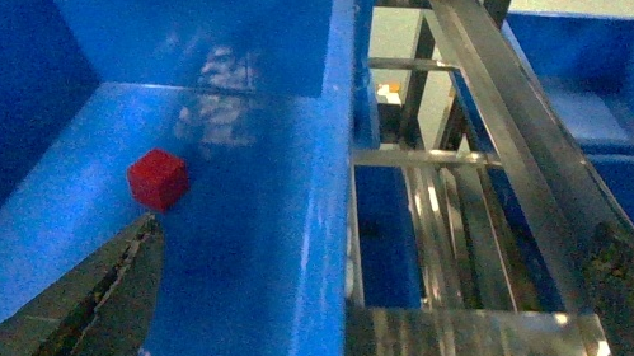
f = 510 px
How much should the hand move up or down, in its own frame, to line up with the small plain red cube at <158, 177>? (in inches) The up/down offset of the small plain red cube at <158, 177> from the tool axis, in gripper coordinates, is 7.3 in down.
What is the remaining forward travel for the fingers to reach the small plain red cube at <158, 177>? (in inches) Along the gripper's pointing direction, the small plain red cube at <158, 177> lies ahead of the fingertips by 10.5 in.
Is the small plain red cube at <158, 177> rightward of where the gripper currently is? no
